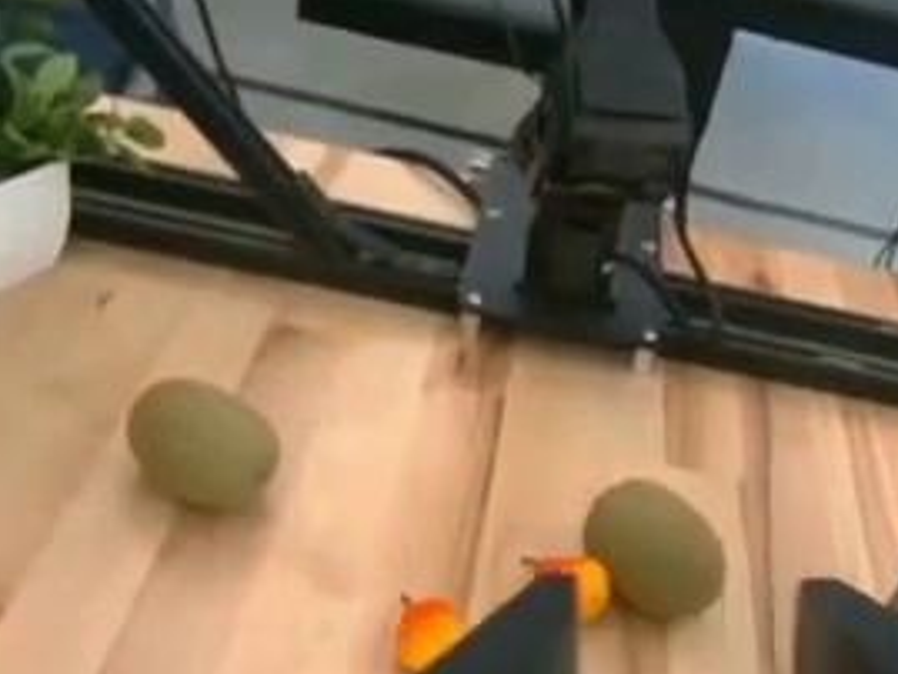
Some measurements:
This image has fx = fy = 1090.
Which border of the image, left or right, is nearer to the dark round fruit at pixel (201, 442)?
left
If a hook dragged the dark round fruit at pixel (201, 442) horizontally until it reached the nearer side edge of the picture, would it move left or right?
left
